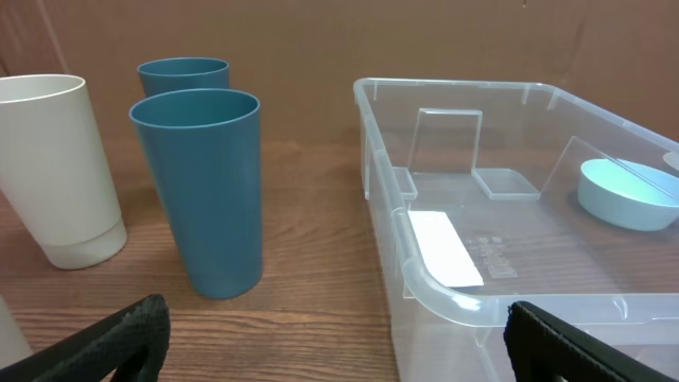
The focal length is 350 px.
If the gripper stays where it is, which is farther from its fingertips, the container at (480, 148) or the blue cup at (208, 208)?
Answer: container
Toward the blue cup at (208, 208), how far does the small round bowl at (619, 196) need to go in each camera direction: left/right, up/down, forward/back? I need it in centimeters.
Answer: left by 37.5, then down by 0.7, then back by 9.5
